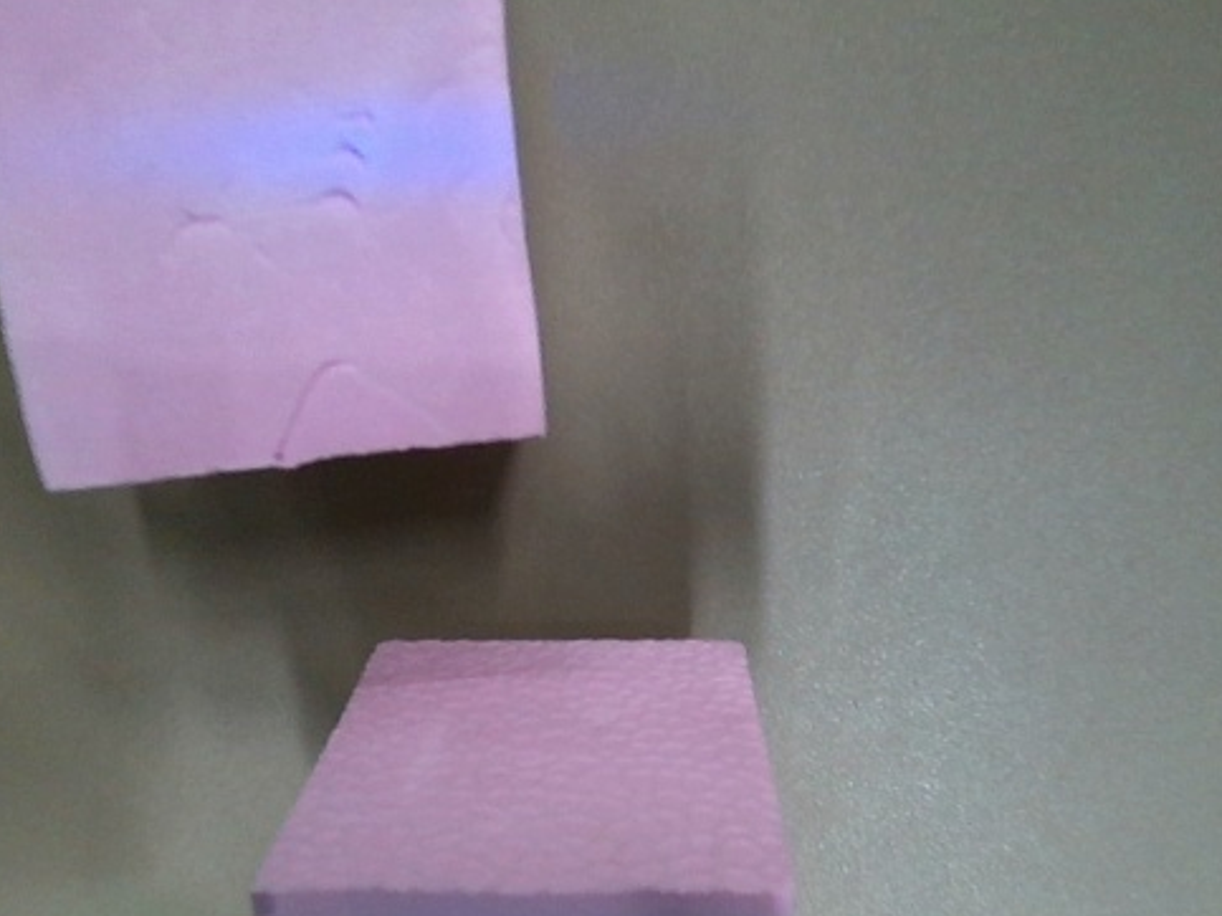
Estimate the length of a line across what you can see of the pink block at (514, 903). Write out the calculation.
True size ≈ 5.6 cm
Edges: (256, 903), (790, 903)
Size in the image = 790 - 256 = 534 px
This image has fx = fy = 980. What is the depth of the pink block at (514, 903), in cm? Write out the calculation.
Distance = focal length * true size / size in the image = 980 * 5.6 / 534 = 10.3 cm
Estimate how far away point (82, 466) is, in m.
0.117
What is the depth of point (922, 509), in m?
0.177
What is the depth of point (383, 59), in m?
0.104
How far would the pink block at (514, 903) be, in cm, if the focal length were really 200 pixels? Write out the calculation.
Distance = focal length * true size / size in the image = 200 * 5.6 / 534 = 2.1 cm
